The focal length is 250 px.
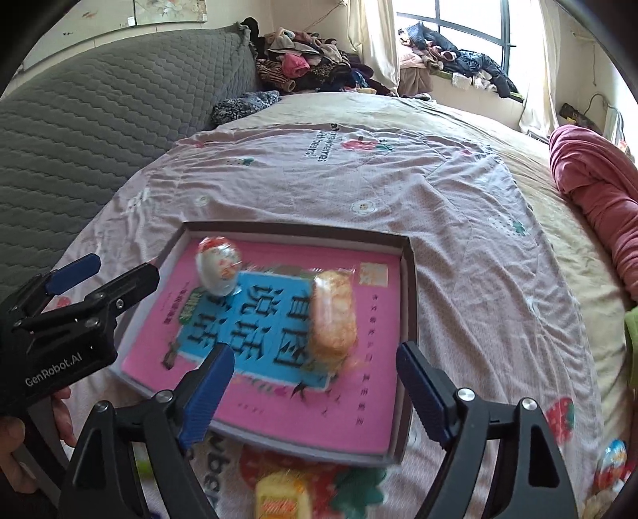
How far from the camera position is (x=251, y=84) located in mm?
1072

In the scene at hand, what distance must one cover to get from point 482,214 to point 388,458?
14.56 inches

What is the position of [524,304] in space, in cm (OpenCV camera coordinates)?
(25.3, 3.1, 21.8)

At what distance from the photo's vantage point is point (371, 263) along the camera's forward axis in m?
0.28

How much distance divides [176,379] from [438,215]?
38.4 centimetres

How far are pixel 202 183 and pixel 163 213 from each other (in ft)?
0.33

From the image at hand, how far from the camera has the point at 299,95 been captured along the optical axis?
1.11 m

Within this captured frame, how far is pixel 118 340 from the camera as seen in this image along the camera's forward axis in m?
0.21

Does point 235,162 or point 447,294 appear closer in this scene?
point 447,294

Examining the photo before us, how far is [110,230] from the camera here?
380 millimetres

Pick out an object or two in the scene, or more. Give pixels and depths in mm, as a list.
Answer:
- orange cracker pack [333, 315]: 209 mm
- shallow tray [410, 303]: 220 mm

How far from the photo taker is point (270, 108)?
36.11 inches

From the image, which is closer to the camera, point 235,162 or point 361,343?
point 361,343

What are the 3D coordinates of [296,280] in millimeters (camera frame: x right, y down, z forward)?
(-23, 2, 270)

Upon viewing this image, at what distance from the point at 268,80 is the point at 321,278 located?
1557mm

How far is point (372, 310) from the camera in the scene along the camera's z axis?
240mm

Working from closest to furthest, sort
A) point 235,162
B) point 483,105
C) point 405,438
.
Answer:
point 405,438 < point 235,162 < point 483,105

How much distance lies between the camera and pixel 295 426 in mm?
177
